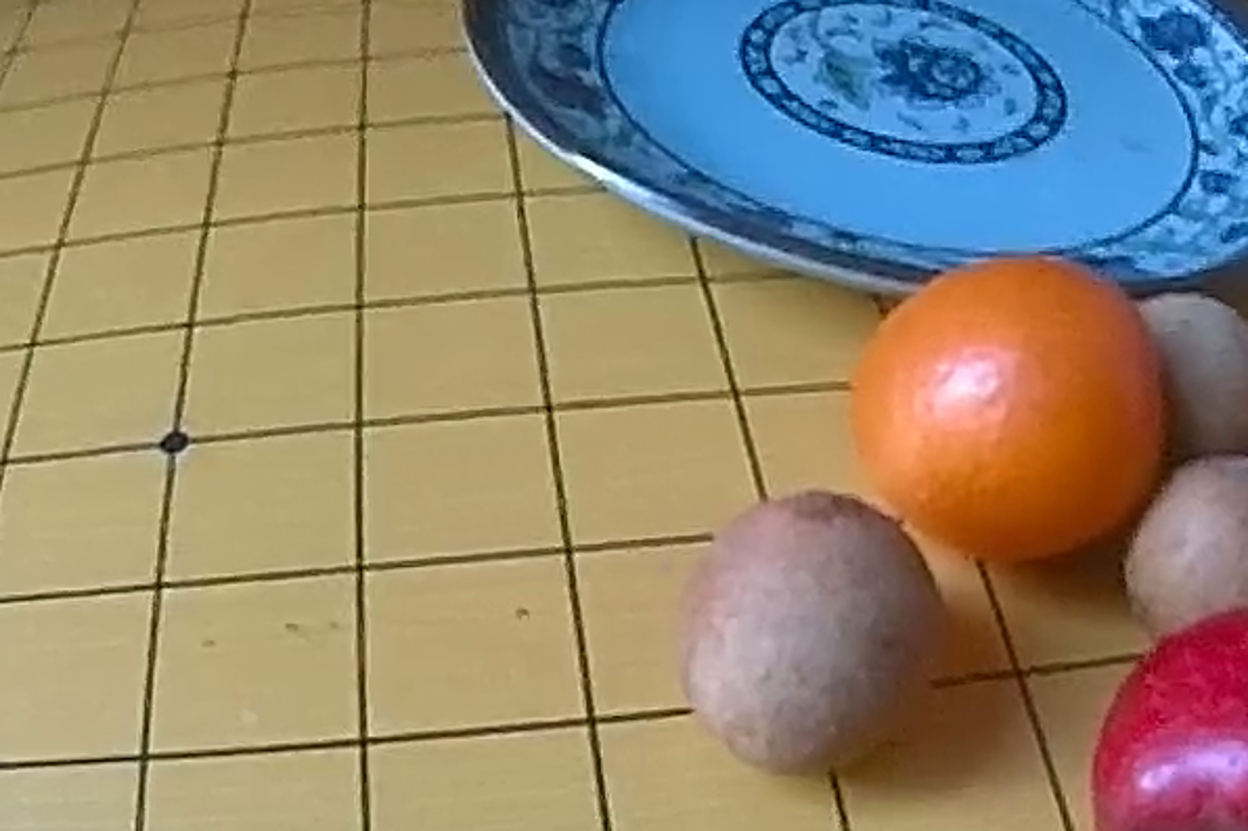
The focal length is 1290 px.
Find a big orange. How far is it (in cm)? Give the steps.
Location: (1004, 405)
Opposite edges: (989, 260), (1027, 559)
Apparent size = √((1027 − 989)² + (559 − 260)²) = 301 px
Real size ≈ 3.2 cm
Depth = focal length × real size ÷ apparent size = 1290 × 3.2 ÷ 301 = 13.7 cm
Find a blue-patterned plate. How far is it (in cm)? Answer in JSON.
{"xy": [851, 63], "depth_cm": 20.2}
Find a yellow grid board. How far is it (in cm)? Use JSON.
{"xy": [176, 480], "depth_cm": 15.2}
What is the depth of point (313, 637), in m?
0.138
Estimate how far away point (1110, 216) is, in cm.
17.8
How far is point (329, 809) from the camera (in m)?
0.125
